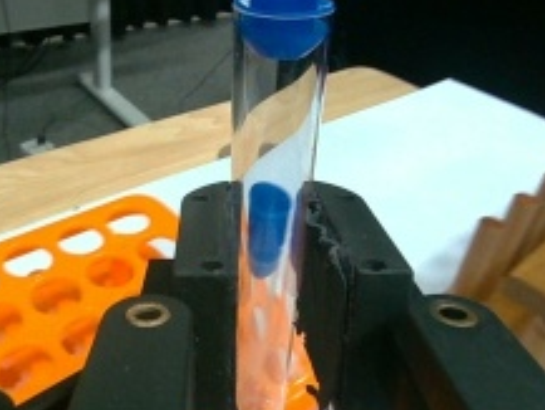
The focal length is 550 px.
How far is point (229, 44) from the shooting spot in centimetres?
235.6

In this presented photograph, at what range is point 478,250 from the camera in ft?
0.763

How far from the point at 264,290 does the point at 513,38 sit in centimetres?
107.6

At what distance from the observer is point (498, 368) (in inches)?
2.49

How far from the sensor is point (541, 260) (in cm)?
18.7

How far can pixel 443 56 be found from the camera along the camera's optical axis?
3.806ft

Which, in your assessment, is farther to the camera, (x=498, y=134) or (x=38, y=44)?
(x=38, y=44)

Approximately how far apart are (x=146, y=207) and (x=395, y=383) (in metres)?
0.177

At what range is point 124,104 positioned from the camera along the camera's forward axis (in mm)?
1704

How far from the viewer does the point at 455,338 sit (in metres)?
0.068

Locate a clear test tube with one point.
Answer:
(277, 162)

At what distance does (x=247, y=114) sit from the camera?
7.3cm

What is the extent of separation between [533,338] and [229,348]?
0.149 metres

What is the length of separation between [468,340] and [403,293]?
11mm

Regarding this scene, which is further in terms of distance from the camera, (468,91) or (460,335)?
(468,91)

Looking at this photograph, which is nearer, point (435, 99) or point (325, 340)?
point (325, 340)

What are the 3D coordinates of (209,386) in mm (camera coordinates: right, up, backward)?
(-10, -28, -83)

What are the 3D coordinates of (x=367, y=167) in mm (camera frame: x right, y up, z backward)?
(66, 27, -396)
